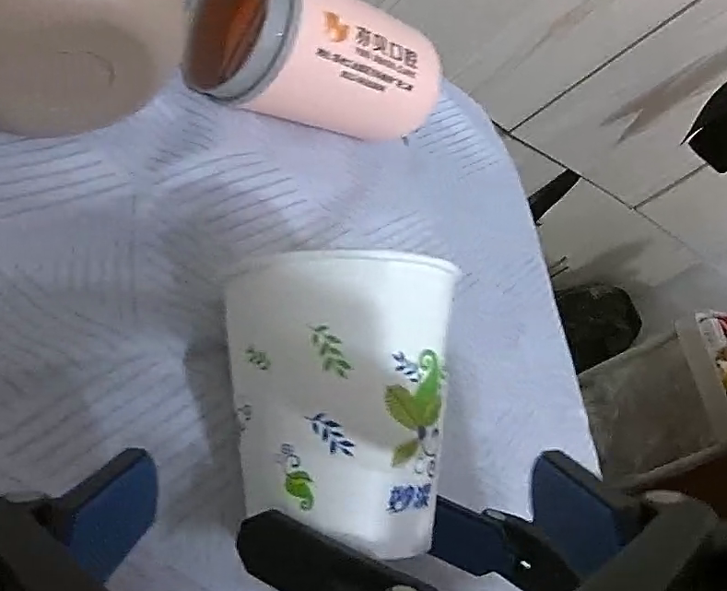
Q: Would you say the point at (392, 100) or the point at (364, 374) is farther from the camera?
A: Out of the point at (392, 100) and the point at (364, 374), the one further from the camera is the point at (392, 100).
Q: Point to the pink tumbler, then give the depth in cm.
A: (320, 53), 24.7 centimetres
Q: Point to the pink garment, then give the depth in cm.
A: I don't see the pink garment anywhere in the frame.
